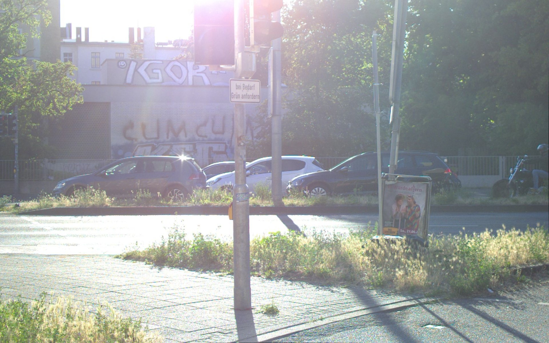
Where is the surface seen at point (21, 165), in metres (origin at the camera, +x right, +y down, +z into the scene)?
(-10.34, -0.12, 40.41)

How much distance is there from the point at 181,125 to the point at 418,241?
1537 inches

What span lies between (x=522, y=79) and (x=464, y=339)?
35.2m

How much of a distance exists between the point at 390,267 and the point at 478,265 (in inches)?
40.5

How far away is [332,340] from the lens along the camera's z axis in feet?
27.0

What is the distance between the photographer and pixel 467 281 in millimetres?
10673

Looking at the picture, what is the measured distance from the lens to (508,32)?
45767mm

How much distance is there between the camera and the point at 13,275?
485 inches

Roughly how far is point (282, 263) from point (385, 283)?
1.81 metres

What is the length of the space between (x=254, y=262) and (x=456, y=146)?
3688 centimetres

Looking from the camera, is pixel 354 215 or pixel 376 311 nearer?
pixel 376 311

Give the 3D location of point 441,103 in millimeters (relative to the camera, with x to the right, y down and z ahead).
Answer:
(8951, -3427, 51889)

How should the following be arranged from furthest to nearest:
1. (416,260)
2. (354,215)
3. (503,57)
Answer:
(503,57), (354,215), (416,260)

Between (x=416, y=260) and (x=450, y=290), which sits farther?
(x=416, y=260)

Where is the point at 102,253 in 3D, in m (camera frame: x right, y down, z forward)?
(-2.66, 1.33, 15.31)

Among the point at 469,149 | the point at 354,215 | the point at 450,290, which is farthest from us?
the point at 469,149

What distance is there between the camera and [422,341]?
27.0 feet

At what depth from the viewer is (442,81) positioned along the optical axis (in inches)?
2077

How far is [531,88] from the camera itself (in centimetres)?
4209

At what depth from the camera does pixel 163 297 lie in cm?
1031

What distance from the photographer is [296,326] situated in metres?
8.72

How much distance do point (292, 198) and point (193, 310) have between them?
581 inches

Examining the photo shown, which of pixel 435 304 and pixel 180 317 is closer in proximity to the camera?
pixel 180 317
